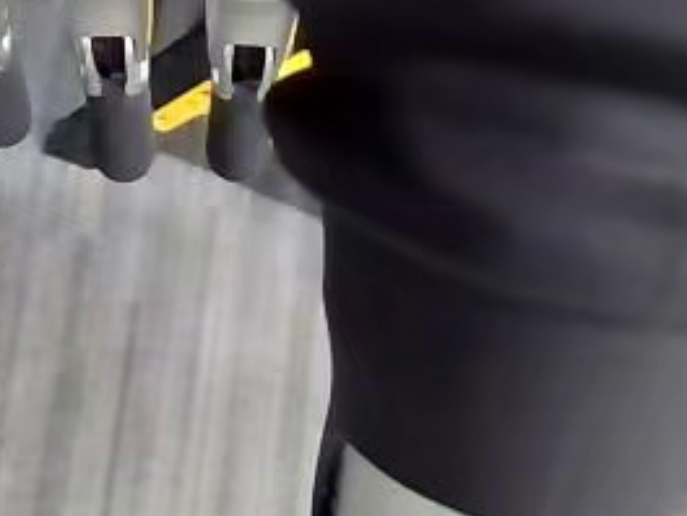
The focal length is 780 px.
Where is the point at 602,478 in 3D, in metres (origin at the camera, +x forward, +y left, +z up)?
(0.066, -0.021, -0.018)

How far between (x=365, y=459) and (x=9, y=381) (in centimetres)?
60.0

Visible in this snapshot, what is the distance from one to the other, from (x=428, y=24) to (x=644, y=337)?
0.090ft

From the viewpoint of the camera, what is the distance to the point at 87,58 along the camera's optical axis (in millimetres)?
161

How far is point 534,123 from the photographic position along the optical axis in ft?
0.170

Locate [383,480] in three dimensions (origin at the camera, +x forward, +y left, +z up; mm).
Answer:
(75, -3, -21)

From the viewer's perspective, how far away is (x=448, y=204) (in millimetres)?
56

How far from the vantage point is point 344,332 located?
0.232 feet

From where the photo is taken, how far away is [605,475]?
66 millimetres

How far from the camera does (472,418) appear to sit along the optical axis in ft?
0.215

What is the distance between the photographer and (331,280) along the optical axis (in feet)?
0.236

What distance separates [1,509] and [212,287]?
26.9 cm

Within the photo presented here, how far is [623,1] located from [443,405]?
0.034 meters

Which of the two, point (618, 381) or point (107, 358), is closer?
point (618, 381)

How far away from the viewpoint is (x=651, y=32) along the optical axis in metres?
0.047

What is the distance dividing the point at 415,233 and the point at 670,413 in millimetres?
25

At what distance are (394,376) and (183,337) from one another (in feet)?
2.200

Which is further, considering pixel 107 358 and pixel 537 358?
pixel 107 358

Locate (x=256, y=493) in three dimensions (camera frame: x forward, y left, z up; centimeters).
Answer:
(74.7, 8.7, -22.8)

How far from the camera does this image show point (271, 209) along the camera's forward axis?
812 mm
